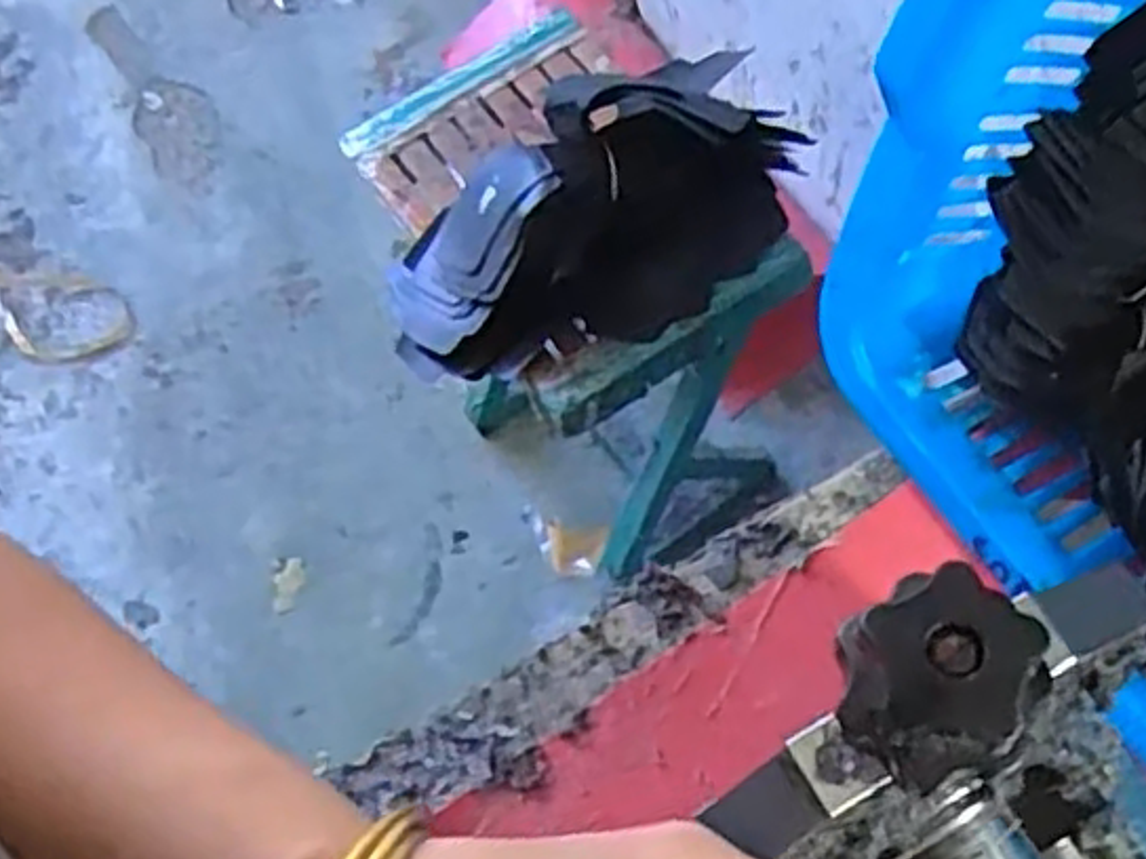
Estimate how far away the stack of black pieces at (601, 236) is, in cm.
89.7
